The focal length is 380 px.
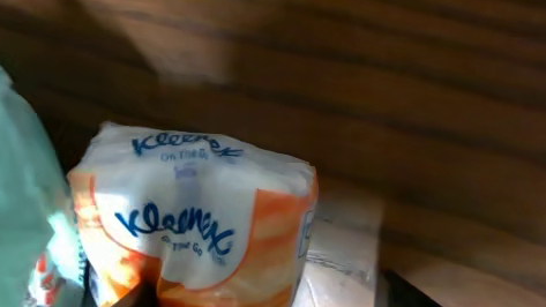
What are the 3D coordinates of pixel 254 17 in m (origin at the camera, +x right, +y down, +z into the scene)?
(-0.004, -0.032, 0.089)

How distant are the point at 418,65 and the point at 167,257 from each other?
2.77 inches

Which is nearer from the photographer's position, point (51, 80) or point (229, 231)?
point (229, 231)

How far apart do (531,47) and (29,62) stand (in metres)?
0.122

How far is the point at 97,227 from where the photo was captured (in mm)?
82

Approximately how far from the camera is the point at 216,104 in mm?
95

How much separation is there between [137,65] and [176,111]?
15mm

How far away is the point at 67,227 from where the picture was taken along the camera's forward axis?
87 mm

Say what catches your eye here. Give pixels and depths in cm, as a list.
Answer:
- orange tissue pack [201, 242]: 7.7 cm

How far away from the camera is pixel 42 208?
0.082m

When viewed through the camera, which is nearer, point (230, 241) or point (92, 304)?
point (230, 241)

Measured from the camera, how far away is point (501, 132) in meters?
0.089

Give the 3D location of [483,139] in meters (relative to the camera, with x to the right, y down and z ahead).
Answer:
(0.049, -0.003, 0.089)

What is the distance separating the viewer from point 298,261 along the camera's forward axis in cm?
8.5

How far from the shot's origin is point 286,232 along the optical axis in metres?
0.080

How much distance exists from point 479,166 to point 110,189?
0.085 meters

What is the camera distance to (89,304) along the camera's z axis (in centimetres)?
10.0
